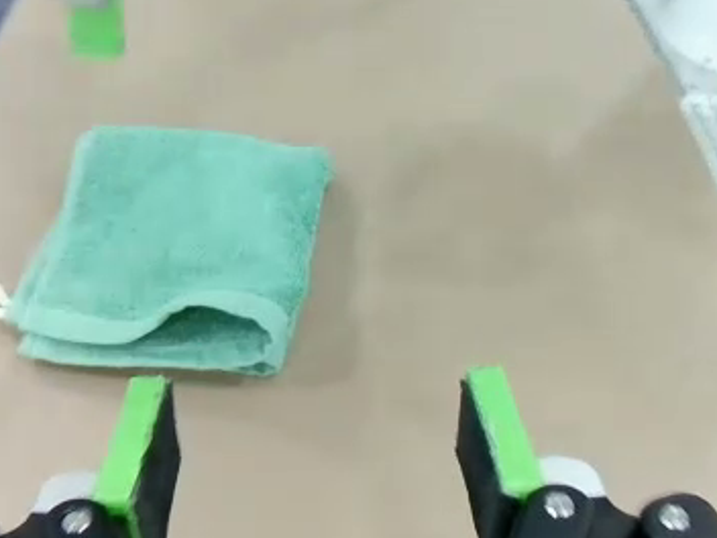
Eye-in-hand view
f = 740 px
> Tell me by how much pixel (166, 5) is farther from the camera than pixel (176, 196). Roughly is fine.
The depth of pixel (166, 5) exceeds that of pixel (176, 196) by 14 cm.
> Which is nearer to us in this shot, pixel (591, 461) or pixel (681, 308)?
Of pixel (591, 461) and pixel (681, 308), the shallower in depth is pixel (591, 461).
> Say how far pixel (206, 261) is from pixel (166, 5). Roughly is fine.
The distance separating pixel (206, 261) and pixel (166, 5) is roughly 30 cm.
